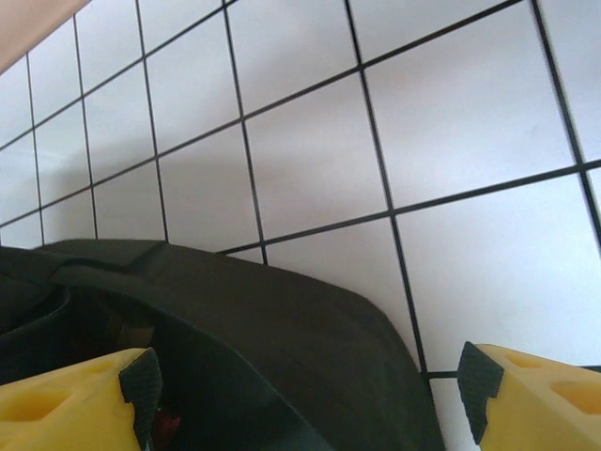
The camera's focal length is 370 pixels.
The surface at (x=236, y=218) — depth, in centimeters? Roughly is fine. about 29 cm
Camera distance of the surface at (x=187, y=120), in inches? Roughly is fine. about 13 in
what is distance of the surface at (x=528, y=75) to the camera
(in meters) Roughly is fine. about 0.20 m
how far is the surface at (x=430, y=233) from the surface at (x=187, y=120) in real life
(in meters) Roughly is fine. about 0.22 m
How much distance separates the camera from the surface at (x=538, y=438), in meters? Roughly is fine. about 0.06 m
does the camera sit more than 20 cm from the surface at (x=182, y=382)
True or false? true
